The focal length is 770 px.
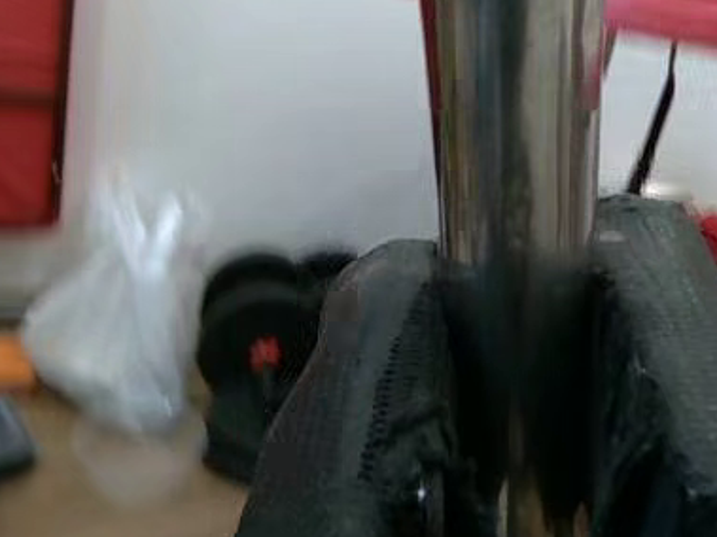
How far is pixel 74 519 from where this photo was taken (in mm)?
1016

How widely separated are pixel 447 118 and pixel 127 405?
1.117 m

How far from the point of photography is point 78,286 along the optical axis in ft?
3.839

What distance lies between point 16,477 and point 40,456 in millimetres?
46

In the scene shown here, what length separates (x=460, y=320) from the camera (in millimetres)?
80

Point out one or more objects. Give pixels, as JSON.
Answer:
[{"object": "shiny metal pole", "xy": [513, 29]}]

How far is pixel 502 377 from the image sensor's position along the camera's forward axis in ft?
0.260

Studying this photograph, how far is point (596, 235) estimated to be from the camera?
81 millimetres

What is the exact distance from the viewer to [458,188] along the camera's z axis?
0.252 ft

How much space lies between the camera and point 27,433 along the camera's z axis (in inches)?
44.94

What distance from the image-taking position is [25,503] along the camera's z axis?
103.2cm

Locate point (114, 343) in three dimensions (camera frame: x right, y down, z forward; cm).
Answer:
(-34.4, 10.2, 113.9)

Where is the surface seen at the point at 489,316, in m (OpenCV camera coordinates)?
(0.013, 0.005, 0.077)

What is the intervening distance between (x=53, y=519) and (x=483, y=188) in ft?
3.486
